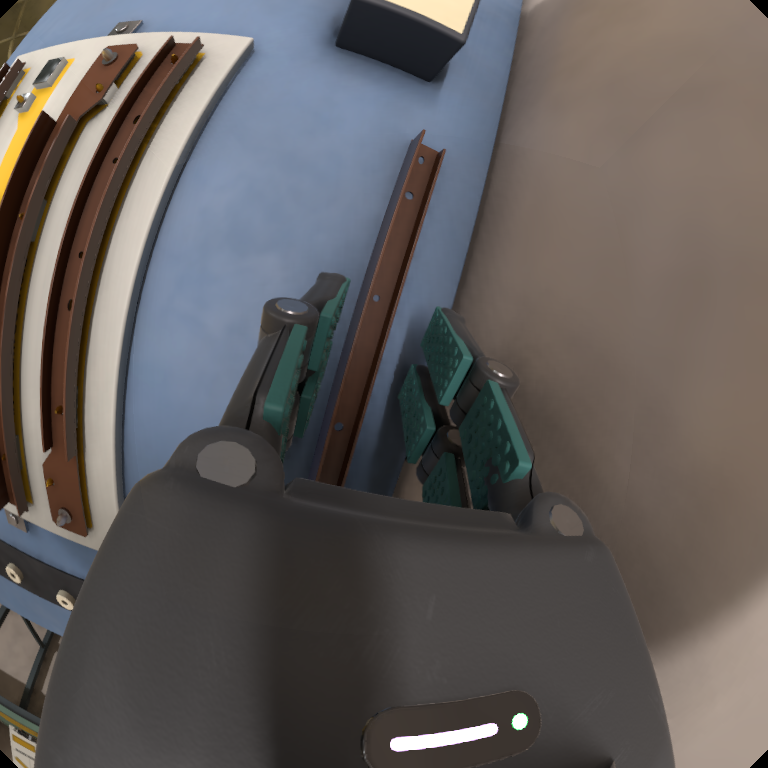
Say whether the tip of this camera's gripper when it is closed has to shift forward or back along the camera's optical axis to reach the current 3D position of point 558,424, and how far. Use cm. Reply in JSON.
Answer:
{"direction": "back", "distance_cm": 2.5}

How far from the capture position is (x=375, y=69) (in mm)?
134

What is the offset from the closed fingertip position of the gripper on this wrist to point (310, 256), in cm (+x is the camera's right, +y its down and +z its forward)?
(-3.5, -5.7, 2.6)

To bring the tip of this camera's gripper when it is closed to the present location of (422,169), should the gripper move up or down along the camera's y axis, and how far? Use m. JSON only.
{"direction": "up", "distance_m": 0.118}

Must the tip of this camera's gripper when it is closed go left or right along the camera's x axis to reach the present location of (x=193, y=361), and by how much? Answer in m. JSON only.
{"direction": "left", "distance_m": 0.097}

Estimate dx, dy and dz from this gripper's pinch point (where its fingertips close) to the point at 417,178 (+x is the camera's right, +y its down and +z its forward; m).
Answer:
(0.023, -0.111, 0.032)

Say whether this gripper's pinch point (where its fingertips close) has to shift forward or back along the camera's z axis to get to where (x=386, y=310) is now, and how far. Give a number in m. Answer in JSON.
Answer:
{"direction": "forward", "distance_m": 0.044}

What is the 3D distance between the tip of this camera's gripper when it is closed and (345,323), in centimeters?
5.0

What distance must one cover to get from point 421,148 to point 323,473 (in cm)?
20.6

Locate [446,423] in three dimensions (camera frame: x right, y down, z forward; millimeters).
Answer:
(23, 15, 118)

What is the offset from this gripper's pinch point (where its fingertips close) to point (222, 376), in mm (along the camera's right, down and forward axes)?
(-82, 5, 25)

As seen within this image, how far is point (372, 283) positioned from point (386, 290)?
0.072ft

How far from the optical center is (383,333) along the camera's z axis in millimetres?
170

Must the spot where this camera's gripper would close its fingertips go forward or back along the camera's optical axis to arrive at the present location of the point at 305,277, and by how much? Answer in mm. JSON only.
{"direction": "forward", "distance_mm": 28}

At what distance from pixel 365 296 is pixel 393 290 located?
0.082 feet

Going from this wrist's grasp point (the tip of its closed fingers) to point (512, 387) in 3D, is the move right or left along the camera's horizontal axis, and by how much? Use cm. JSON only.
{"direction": "right", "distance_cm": 4.1}

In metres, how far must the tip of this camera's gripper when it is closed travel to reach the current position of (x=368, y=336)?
0.048

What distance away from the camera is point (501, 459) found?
67mm

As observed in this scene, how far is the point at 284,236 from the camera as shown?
0.486 ft

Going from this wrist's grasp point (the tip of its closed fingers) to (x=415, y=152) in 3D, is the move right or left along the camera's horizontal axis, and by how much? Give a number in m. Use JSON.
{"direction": "right", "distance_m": 0.020}
